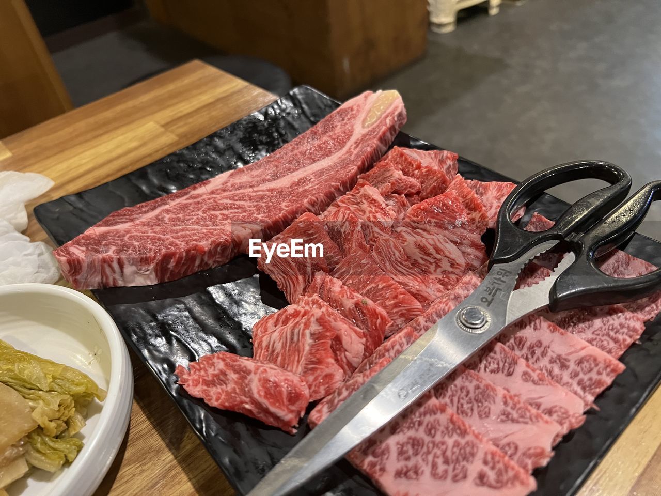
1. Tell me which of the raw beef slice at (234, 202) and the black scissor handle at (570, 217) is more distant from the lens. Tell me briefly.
The raw beef slice, I'd say.
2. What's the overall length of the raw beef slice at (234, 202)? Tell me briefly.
Best guess, 209 mm.
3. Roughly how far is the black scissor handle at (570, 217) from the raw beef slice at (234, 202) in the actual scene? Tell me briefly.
About 183 mm apart.
